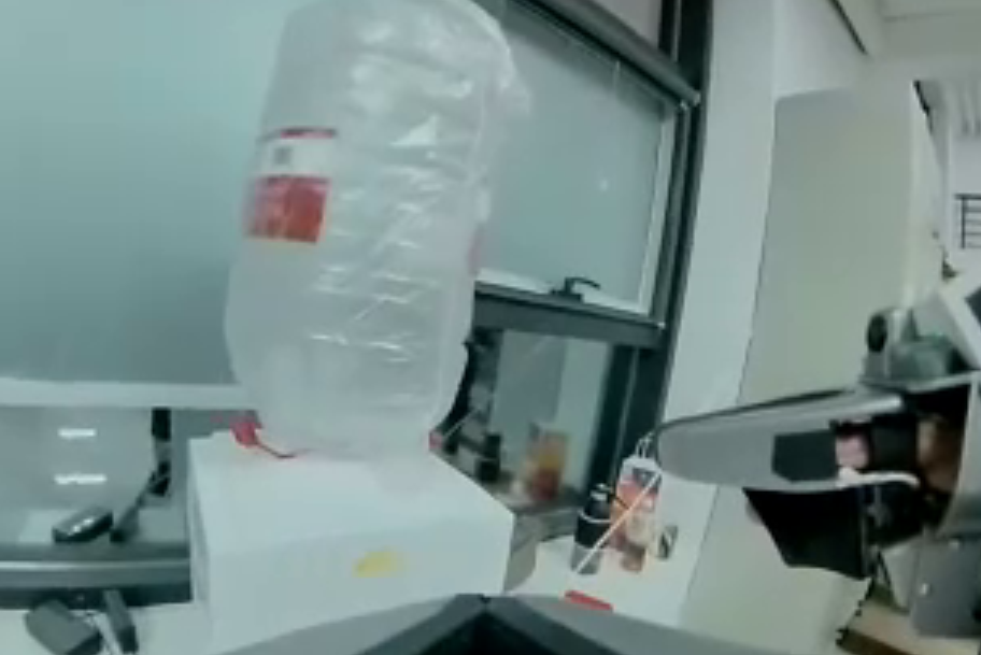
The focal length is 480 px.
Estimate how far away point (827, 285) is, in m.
1.178
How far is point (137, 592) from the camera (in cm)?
79.4
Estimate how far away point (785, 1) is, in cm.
130.9
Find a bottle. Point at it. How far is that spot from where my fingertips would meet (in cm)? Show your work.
Where the fingertips would meet: pixel (512, 583), depth ≈ 11.0 cm
Bottle: pixel (392, 98), depth ≈ 37.6 cm
Forward = object depth - fingertip depth = 37.6 - 11.0 = 26.6 cm
Right of the fingertips ≈ -8.1 cm
Down from the fingertips ≈ -27.4 cm
Straight-line distance = √(forward² + right² + down²) = √(26.6² + (-8.1)² + (-27.4)²) = 39.0 cm
